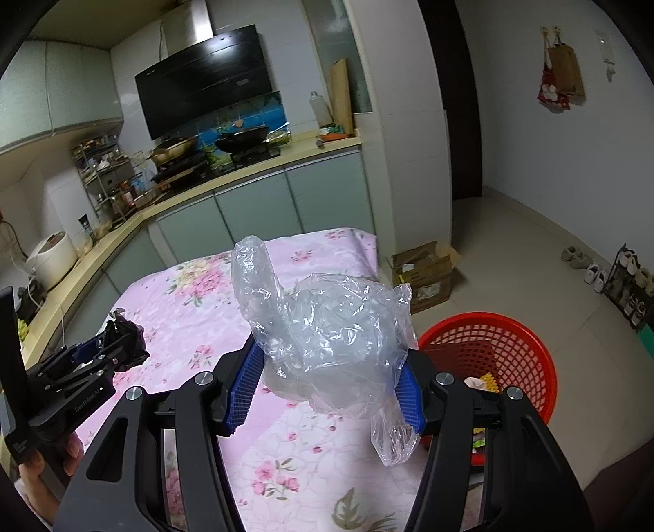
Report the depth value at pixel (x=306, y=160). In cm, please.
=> Roughly 110.4 cm.
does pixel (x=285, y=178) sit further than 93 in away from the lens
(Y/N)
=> N.
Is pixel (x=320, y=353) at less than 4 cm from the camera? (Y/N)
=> N.
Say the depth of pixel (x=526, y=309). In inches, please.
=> Roughly 37.7 in from the viewpoint.
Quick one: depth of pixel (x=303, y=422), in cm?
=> The camera is 22.7 cm from pixel (x=303, y=422).
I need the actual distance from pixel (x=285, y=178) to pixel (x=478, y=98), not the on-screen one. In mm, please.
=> Somewhere around 1889 mm.
